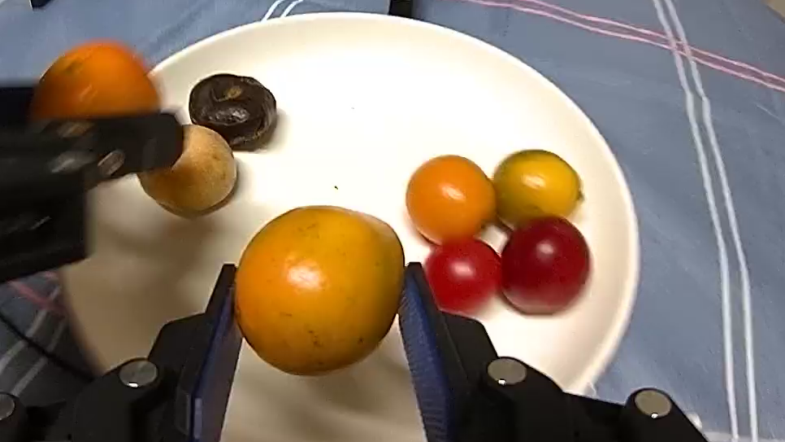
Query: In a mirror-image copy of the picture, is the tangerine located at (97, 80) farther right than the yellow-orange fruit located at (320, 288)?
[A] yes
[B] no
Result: [A]
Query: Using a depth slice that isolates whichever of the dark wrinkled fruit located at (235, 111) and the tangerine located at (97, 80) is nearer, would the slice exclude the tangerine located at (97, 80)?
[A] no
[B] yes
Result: [A]
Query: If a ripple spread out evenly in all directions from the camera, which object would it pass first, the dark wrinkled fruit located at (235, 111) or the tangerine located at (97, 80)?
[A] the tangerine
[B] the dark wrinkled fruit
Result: [A]
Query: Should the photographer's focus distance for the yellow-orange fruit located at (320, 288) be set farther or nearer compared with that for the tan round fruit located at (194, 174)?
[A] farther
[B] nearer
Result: [B]
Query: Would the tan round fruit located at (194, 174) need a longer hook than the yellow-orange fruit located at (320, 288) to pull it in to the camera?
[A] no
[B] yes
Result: [B]
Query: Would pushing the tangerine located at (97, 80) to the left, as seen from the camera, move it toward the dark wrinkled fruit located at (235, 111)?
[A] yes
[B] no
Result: [B]
